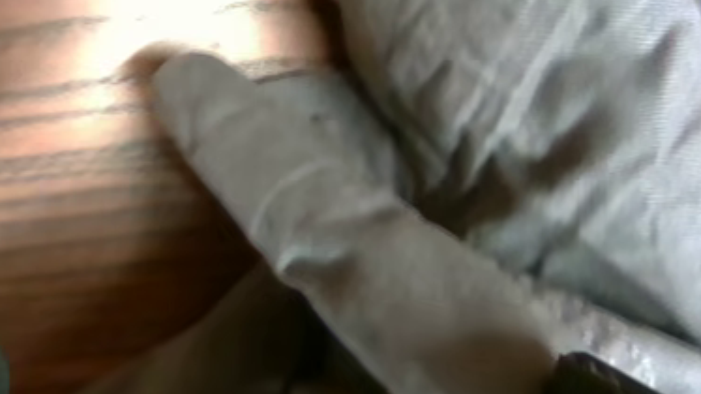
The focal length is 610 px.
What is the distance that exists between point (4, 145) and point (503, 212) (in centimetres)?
11.9

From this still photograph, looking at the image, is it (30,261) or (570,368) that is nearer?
(570,368)

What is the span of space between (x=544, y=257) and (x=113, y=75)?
0.369 feet

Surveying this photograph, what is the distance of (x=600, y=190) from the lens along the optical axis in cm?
14.3

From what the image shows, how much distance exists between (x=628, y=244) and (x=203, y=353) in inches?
4.29

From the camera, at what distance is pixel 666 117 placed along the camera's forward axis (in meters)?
0.142

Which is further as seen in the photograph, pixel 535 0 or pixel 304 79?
pixel 304 79

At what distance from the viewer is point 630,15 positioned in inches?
5.48

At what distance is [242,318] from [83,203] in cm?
5.3

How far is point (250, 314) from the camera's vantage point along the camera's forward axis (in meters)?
0.168

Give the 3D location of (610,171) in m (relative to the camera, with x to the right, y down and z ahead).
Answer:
(0.057, -0.006, 0.142)

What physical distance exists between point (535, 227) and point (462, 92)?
0.117 ft

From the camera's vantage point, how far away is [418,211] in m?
0.172

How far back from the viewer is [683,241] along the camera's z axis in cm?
14.6

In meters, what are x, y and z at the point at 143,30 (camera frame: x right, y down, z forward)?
(-0.051, -0.041, 0.144)

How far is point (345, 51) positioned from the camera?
169mm

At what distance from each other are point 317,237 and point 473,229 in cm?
5.0

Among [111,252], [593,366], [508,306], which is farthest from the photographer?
[111,252]

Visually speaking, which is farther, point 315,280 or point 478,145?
point 478,145

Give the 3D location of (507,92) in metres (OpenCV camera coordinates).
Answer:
(0.036, -0.024, 0.145)

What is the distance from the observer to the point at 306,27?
0.535ft

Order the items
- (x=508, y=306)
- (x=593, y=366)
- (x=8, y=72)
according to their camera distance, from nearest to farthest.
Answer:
(x=593, y=366) < (x=508, y=306) < (x=8, y=72)

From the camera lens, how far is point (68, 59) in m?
0.137
